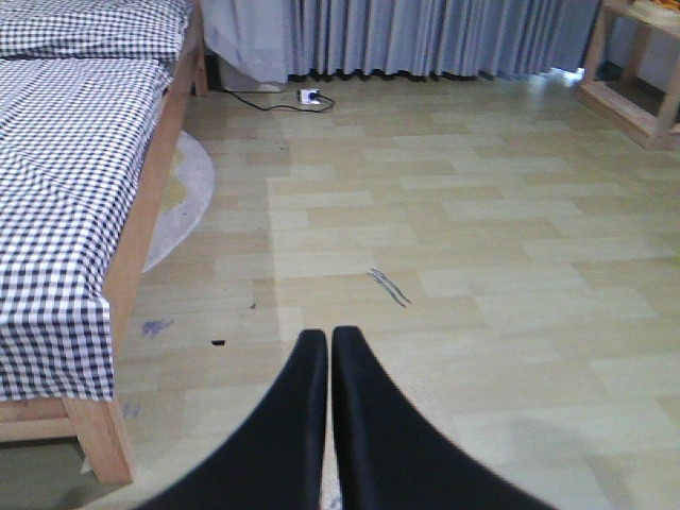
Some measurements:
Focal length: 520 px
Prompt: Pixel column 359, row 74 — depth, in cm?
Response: Around 311.9 cm.

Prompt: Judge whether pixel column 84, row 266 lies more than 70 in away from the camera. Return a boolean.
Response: False

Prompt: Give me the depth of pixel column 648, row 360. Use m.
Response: Around 1.175 m.

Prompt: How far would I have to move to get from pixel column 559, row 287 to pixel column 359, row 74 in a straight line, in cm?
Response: Around 195.5 cm.

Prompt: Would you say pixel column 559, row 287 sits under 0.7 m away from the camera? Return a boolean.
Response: False

